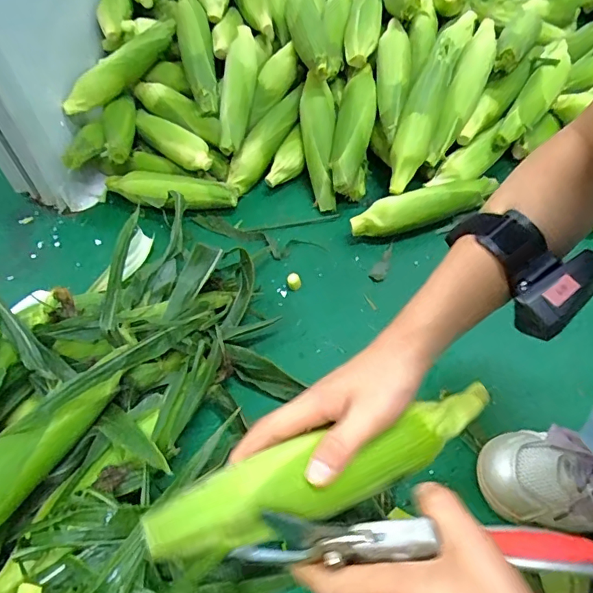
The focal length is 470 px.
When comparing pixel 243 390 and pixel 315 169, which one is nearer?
pixel 243 390

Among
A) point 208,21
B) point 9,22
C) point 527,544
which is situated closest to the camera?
point 527,544

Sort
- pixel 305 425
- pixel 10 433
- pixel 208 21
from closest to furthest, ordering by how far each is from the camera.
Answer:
pixel 305 425
pixel 10 433
pixel 208 21

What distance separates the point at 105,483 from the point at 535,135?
0.799 metres

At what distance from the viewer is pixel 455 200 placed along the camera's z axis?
0.713 metres

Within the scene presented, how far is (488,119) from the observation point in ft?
2.477

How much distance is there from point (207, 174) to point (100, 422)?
1.473 ft

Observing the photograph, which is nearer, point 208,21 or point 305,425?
point 305,425

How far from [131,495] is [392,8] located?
832 millimetres

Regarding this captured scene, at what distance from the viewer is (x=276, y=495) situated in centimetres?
27.9

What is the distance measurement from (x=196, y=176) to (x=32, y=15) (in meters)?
0.337

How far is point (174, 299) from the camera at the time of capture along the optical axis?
57.6cm

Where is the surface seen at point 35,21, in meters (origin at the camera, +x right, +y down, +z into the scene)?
(-0.414, -0.437, 0.749)

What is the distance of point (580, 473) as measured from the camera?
0.429 meters

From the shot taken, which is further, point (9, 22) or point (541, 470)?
point (9, 22)

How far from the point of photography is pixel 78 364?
0.560m

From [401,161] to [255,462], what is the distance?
530 millimetres

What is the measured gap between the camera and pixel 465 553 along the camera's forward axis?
0.777 ft

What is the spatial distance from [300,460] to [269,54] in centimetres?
77.6

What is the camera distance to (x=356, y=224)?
696 mm

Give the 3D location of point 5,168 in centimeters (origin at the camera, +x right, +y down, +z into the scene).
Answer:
(-50.7, -22.3, 82.3)

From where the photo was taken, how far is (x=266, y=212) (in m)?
0.773

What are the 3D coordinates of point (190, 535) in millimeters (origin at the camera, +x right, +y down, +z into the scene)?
(-58, 132, 261)
